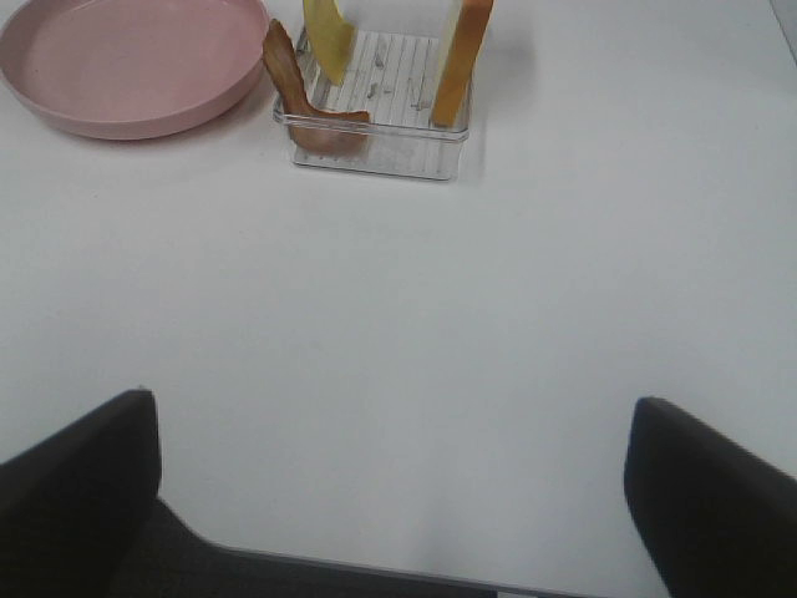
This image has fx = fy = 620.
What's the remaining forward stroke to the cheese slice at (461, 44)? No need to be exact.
Roughly 0.34m
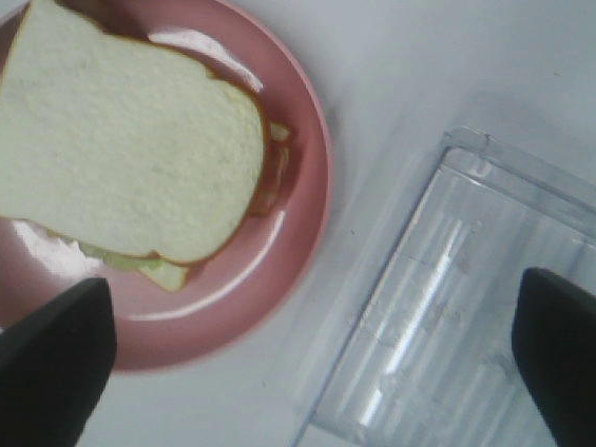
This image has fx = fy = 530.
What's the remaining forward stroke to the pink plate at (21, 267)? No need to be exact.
Roughly 0.15m
